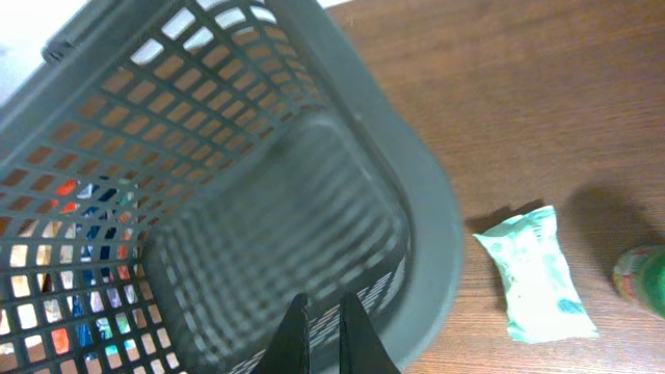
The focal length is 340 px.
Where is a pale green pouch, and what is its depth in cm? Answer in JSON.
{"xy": [548, 317], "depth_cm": 33.2}
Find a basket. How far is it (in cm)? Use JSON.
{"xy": [224, 185], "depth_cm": 49.4}
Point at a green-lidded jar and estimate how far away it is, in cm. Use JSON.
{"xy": [640, 265], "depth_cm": 29.5}
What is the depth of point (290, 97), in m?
0.425
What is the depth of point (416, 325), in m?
0.140
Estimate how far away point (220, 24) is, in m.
0.292
